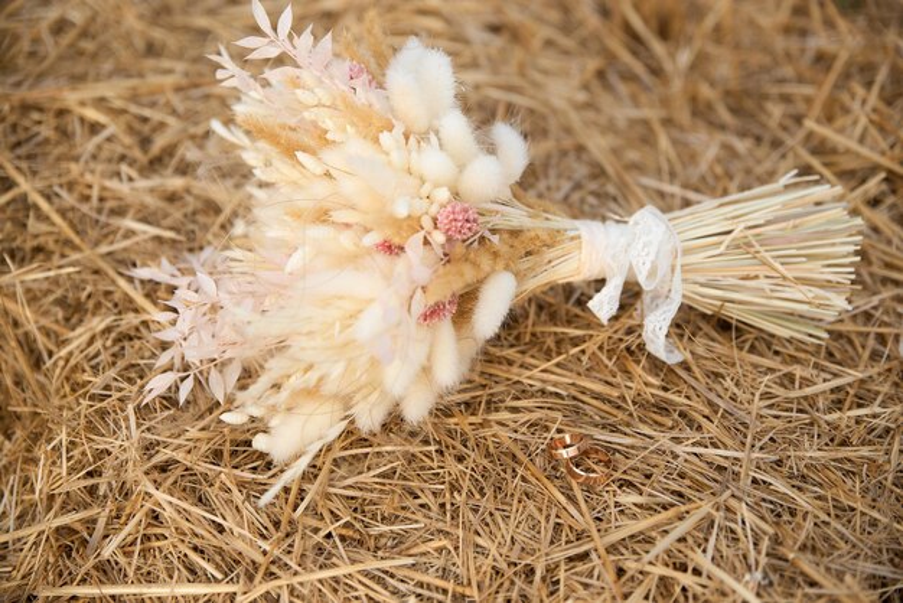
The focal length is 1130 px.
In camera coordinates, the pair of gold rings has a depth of 0.54 m.
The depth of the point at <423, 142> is 0.53 m.
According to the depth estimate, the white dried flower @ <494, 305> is 0.52 m from the camera.
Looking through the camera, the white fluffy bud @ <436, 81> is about 0.53 m away.
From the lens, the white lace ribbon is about 0.57 m away.
